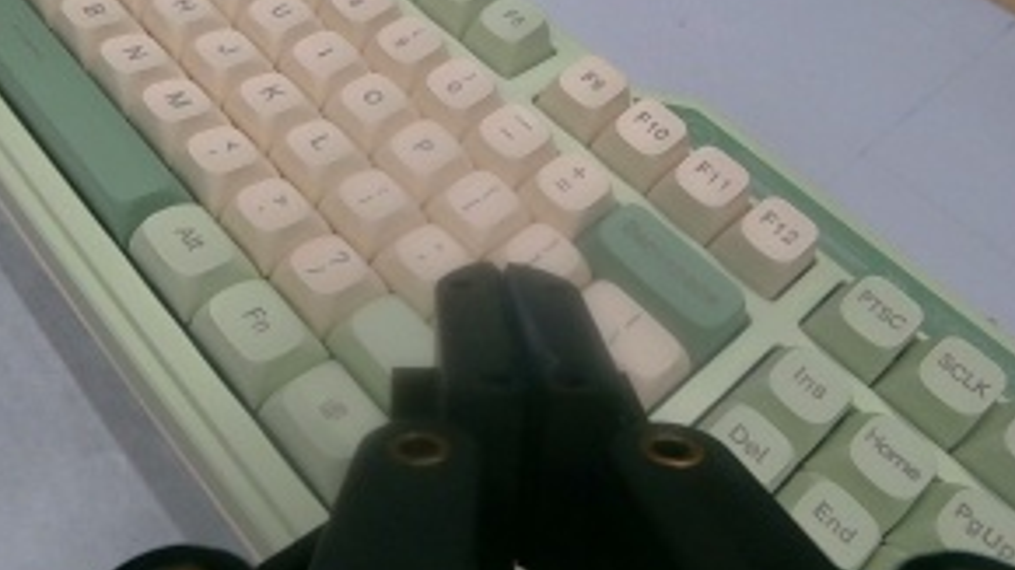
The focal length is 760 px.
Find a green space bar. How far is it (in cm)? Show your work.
Pixel: (124, 183)
Opposite edges: (3, 96), (65, 45)
Span in pixels = √((65 − 3)² + (96 − 45)²) = 80 px
True span ≈ 1.8 cm
Depth = focal length × true span / span in pixels = 760 × 1.8 / 80 = 17.1 cm
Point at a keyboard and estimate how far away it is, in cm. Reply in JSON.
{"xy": [274, 117], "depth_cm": 17.3}
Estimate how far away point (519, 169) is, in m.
0.173
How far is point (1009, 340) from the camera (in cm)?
17.0
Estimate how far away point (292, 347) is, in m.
0.141
